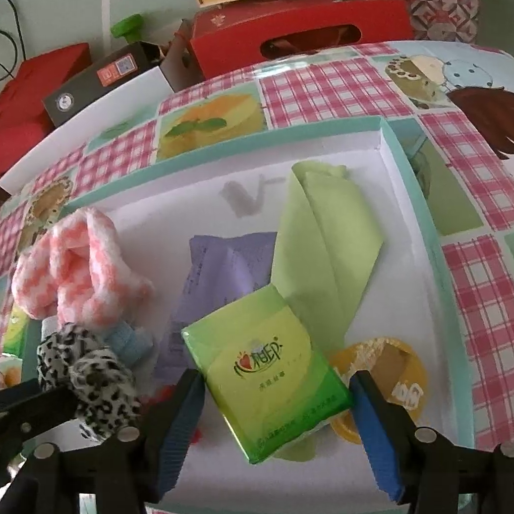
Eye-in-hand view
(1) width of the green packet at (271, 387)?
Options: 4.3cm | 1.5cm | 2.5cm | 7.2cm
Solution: 4.3cm
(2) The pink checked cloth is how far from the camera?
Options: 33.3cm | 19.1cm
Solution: 19.1cm
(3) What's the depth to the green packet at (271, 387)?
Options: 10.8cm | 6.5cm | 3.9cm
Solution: 10.8cm
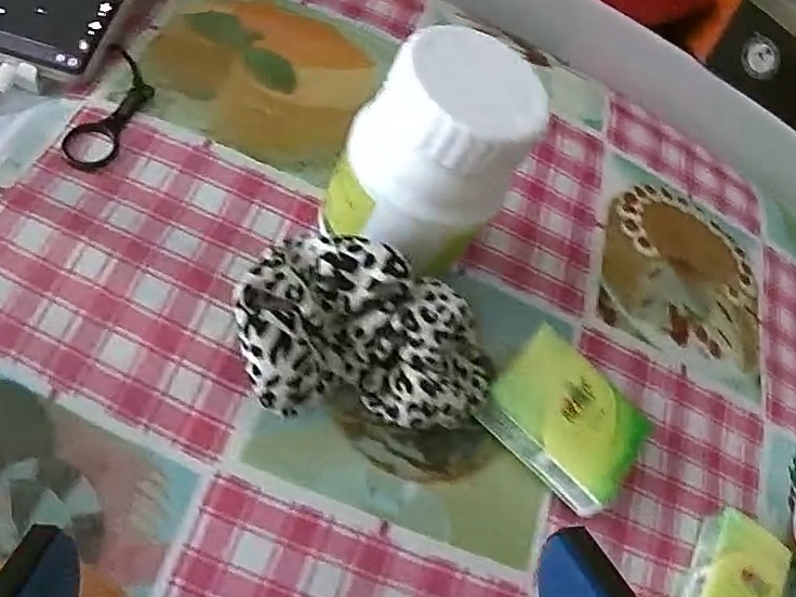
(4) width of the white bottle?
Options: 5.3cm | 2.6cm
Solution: 5.3cm
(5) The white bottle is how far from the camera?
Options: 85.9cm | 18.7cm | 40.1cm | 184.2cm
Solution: 18.7cm
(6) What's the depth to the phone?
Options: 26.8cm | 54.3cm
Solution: 26.8cm
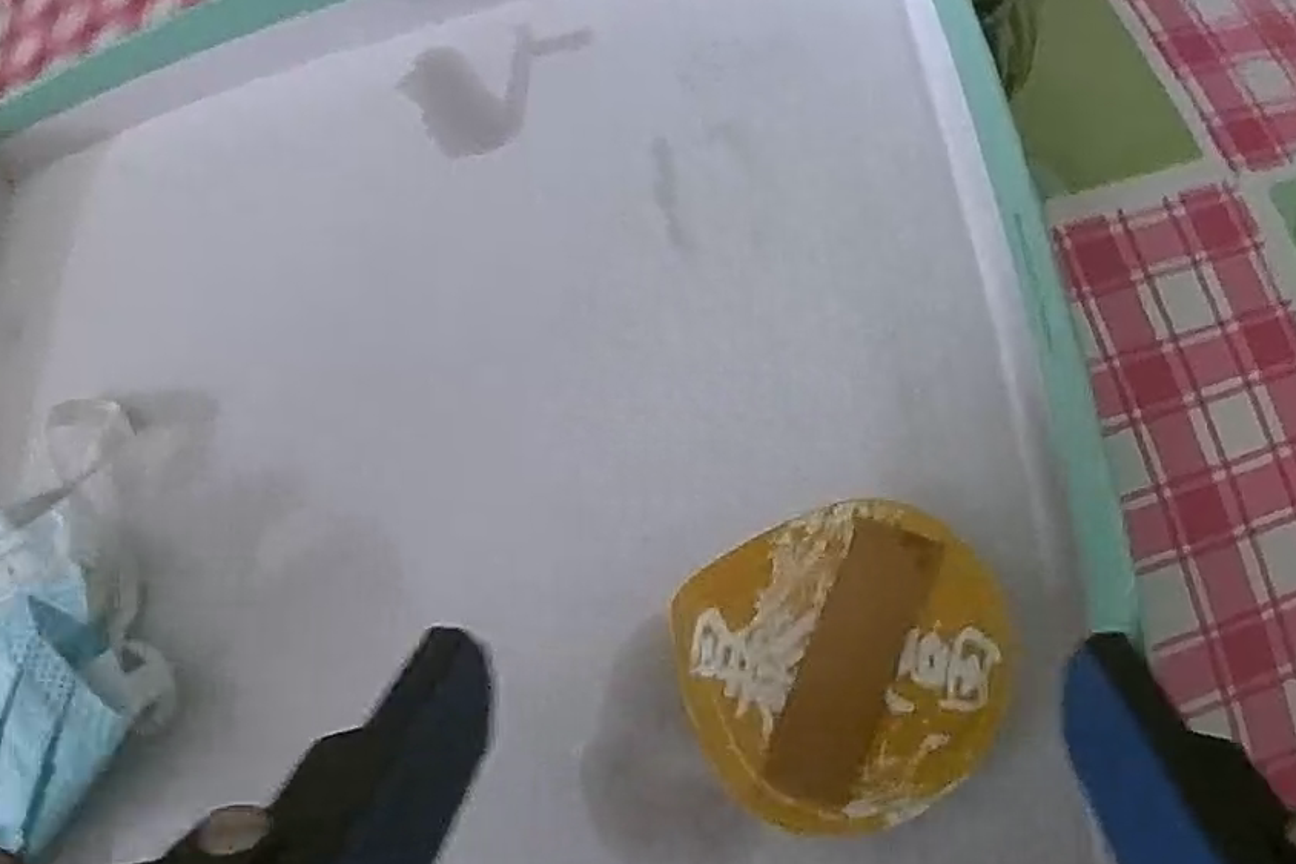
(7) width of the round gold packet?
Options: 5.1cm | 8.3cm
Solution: 5.1cm
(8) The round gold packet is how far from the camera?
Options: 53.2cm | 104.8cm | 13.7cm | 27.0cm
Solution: 13.7cm
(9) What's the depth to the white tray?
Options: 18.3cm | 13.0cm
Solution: 18.3cm
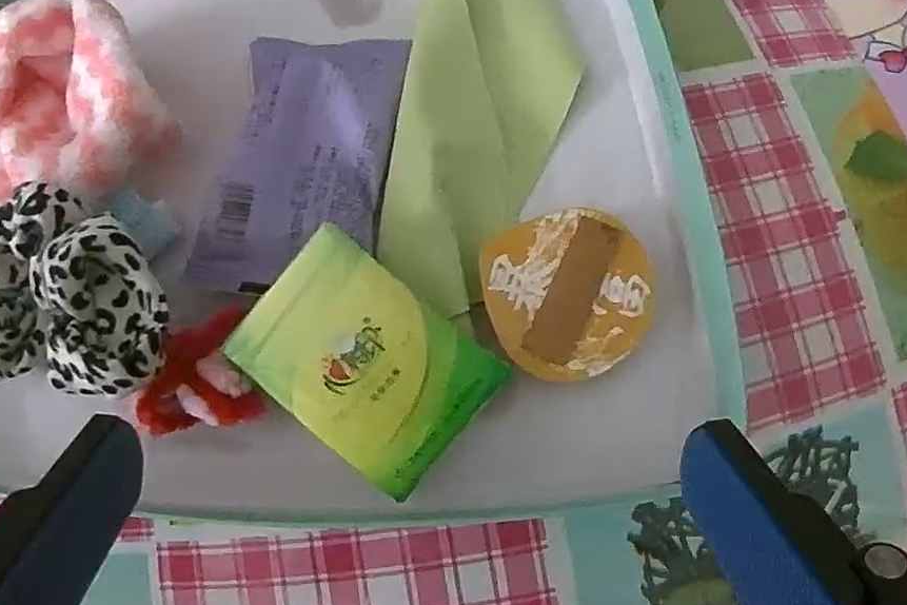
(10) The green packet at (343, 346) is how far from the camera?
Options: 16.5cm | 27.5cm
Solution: 16.5cm
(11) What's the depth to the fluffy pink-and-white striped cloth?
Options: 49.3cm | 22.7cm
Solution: 22.7cm
